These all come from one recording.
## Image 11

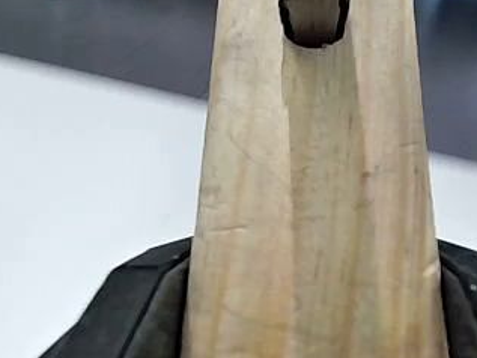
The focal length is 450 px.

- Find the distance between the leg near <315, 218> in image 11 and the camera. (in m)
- Roughly 0.08 m
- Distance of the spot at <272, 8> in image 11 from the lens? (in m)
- Roughly 0.10 m
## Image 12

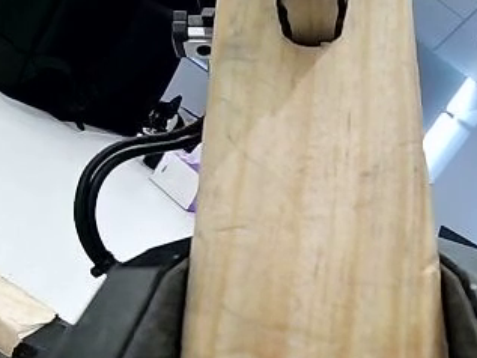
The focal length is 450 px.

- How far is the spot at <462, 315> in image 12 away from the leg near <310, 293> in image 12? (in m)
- Roughly 0.02 m
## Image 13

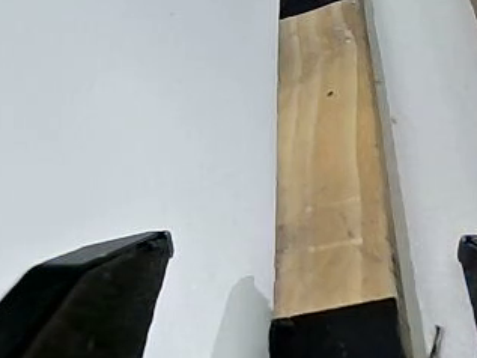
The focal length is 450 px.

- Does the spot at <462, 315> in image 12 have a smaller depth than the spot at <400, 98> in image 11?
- Yes
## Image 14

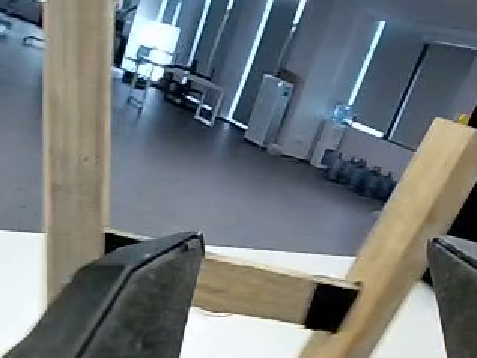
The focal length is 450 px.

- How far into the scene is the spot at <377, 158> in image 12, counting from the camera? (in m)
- Roughly 0.08 m
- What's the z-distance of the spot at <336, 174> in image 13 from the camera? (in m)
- Roughly 0.11 m
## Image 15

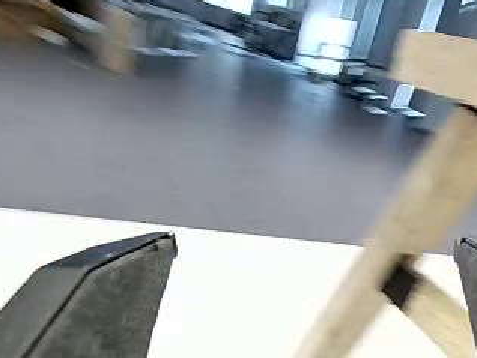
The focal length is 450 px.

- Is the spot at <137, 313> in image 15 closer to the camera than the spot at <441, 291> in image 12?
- No
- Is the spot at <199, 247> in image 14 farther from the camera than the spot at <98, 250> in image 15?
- Yes
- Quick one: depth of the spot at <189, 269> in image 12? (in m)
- Roughly 0.08 m
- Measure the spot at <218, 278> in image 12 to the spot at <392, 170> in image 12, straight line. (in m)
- Roughly 0.03 m
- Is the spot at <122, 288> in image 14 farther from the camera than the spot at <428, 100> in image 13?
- No
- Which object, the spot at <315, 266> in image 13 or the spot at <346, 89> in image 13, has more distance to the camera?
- The spot at <346, 89> in image 13
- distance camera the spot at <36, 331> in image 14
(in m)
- Roughly 0.07 m
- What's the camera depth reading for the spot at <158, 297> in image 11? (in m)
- Roughly 0.07 m
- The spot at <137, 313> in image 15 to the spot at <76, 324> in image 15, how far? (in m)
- Roughly 0.02 m
